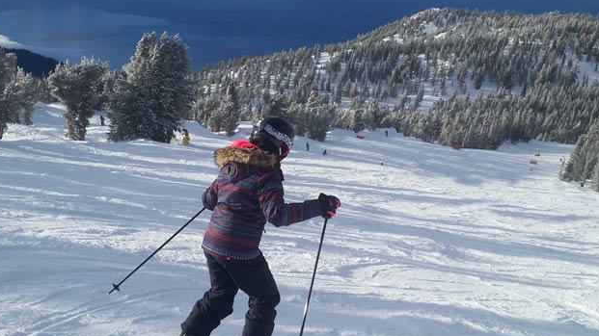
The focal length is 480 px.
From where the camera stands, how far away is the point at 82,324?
416 cm

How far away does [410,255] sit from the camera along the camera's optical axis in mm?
8891

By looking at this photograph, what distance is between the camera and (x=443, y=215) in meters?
14.2

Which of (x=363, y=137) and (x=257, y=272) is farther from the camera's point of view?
(x=363, y=137)

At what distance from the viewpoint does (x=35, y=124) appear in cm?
4422

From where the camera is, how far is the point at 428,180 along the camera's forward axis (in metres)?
21.9

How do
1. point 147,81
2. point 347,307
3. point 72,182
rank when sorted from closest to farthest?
point 347,307 → point 72,182 → point 147,81

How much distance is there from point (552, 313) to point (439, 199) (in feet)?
35.9

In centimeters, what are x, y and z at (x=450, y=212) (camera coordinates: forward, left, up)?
(1475, -454, -136)

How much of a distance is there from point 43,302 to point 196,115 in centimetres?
6734

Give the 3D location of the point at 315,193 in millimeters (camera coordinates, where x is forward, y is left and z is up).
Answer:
(15606, -497, -863)

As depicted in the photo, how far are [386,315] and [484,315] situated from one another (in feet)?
4.20

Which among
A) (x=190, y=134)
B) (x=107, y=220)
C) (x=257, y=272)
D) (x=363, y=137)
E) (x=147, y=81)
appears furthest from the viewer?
(x=363, y=137)

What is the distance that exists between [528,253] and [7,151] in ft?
48.5

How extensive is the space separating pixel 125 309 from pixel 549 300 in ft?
18.6

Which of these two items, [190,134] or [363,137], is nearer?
[190,134]

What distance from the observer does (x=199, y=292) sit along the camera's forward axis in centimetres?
539

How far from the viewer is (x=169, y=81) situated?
1125 inches

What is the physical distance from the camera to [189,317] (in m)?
3.83

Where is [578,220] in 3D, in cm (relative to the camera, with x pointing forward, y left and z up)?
(1449, -809, -158)

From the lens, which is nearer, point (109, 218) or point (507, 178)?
point (109, 218)

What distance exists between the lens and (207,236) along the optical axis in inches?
143

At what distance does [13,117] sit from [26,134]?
4107 millimetres
